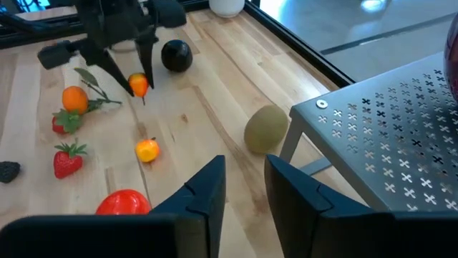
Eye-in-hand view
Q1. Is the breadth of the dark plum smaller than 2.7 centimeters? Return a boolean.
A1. False

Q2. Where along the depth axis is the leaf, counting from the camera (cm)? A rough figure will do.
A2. 37 centimeters

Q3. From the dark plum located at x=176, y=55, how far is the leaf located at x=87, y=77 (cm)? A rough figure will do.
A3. 15 centimeters

